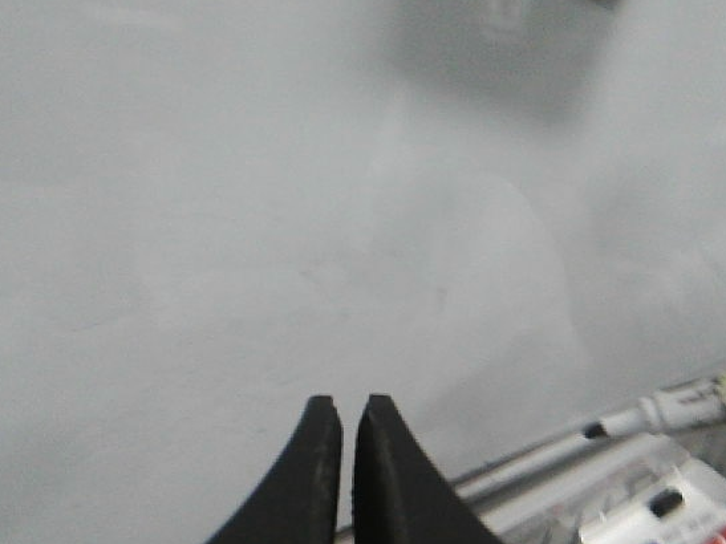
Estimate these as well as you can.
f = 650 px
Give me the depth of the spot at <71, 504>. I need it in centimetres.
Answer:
20.6 cm
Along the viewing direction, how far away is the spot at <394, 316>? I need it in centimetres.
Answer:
25.4 cm
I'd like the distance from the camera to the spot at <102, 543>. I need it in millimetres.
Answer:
221 mm
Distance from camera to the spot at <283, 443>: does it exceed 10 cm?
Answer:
Yes
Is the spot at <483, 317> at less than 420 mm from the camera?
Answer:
Yes
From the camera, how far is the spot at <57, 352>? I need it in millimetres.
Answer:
180 mm
